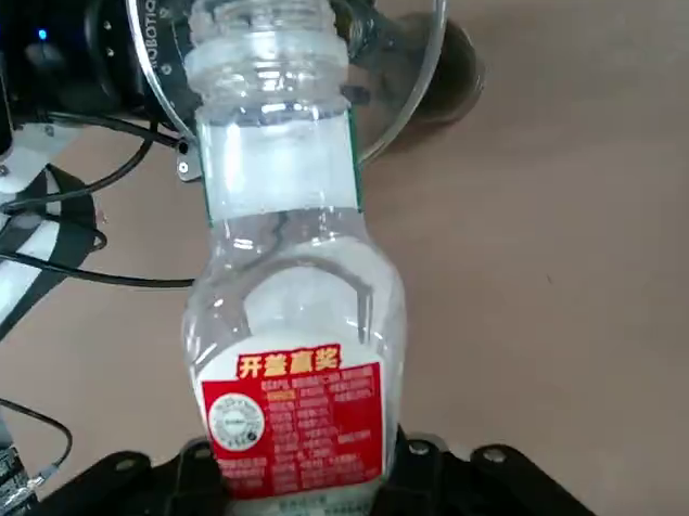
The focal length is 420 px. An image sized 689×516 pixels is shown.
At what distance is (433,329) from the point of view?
543 millimetres

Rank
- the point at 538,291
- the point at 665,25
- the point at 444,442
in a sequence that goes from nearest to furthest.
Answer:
the point at 665,25 → the point at 538,291 → the point at 444,442

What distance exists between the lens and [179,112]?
191 millimetres

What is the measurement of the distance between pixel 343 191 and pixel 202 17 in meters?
0.052

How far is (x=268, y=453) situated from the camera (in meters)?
0.091

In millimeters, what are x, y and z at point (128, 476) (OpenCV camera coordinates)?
(-48, 48, 92)

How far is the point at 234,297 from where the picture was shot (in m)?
0.095

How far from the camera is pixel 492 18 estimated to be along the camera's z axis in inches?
16.93

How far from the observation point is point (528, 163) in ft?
1.483

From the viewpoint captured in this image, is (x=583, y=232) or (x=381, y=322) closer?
(x=381, y=322)

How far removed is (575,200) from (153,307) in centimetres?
66.0

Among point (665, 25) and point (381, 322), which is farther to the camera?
point (665, 25)

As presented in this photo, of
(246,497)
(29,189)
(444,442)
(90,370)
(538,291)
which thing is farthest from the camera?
(90,370)

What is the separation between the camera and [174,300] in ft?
2.310

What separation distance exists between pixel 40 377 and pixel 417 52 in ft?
3.499

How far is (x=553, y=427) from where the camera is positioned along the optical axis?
51.8cm

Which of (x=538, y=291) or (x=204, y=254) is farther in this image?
(x=204, y=254)

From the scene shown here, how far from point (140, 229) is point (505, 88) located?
0.578m

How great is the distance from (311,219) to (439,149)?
1.367 feet

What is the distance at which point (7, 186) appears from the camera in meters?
0.235

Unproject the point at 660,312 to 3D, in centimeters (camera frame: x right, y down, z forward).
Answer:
(33.6, 5.8, 44.2)

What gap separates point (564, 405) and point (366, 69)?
47.5 cm

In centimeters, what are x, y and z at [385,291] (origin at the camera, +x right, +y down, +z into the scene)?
(1.0, 0.8, 10.0)
